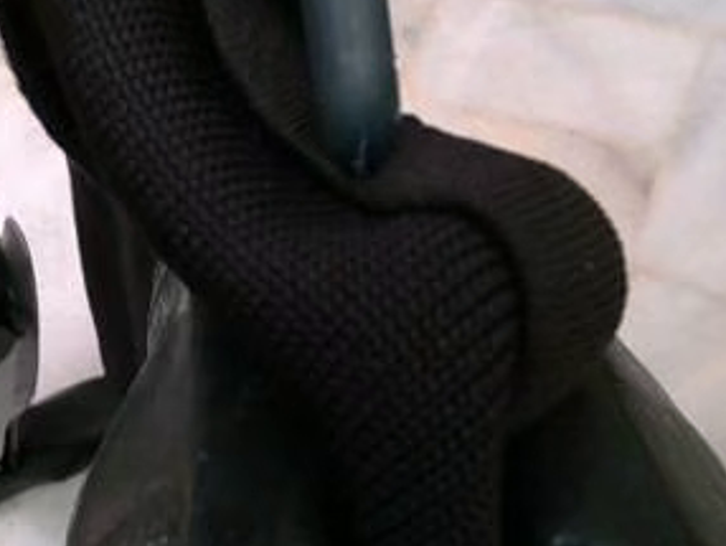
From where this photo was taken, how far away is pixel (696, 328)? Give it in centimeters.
87.9 cm or so.
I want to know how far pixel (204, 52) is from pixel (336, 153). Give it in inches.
0.4 in
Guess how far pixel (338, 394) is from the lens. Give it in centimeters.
Looks like 5.8 cm.
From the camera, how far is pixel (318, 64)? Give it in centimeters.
I'd say 6.7 cm.
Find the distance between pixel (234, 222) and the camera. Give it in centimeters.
I'd say 6.1 cm.
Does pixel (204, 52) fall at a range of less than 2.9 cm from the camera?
No.
